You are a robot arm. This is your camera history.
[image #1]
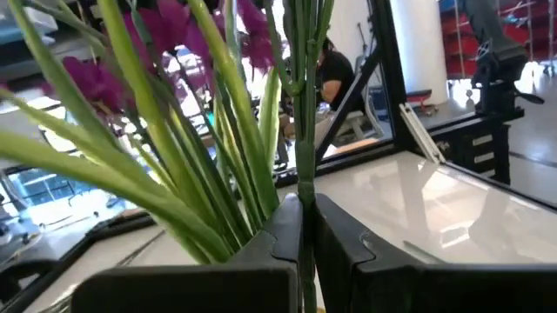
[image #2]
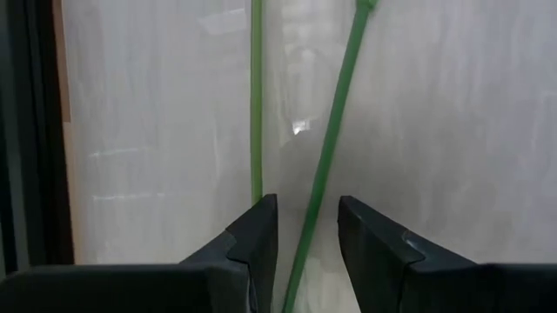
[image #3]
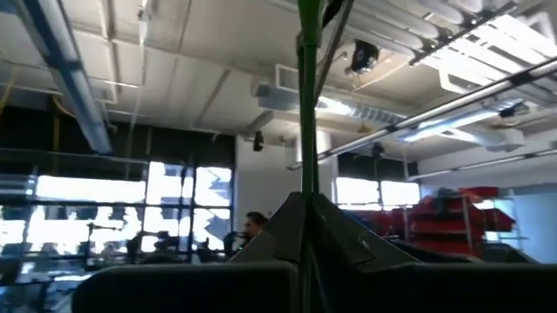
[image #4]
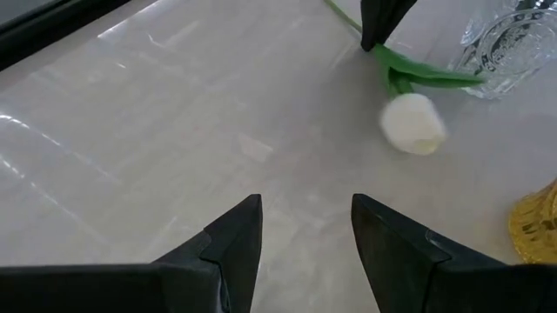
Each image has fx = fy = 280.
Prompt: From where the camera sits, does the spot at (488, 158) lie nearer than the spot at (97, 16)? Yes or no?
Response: yes

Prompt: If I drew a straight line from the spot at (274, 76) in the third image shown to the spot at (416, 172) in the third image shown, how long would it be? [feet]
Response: 11.0

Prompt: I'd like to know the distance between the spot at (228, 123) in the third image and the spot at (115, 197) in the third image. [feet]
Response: 5.9

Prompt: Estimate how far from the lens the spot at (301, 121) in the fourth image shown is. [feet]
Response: 0.7

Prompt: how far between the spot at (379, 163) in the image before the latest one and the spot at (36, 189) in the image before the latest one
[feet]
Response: 16.1

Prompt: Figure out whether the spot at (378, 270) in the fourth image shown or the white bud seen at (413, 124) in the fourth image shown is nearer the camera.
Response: spot at (378, 270) in the fourth image shown

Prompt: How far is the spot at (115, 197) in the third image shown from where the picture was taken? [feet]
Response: 11.9

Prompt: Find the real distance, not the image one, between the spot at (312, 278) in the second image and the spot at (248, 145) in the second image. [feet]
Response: 0.2

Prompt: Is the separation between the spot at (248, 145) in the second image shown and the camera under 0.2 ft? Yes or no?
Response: no

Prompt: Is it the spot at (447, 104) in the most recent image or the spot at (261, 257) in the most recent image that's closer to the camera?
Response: spot at (261, 257) in the most recent image

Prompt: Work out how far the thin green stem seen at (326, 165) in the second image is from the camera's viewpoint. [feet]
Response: 0.3

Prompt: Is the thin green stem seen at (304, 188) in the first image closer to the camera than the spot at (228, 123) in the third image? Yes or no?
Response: yes

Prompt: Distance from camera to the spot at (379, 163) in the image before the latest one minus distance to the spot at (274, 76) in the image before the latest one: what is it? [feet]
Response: 6.3

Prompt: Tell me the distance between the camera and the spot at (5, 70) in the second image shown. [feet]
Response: 0.4

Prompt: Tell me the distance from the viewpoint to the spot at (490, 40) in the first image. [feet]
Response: 1.9

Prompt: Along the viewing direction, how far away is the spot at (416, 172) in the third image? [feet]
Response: 16.3

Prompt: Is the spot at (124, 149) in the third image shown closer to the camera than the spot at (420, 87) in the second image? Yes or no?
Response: no

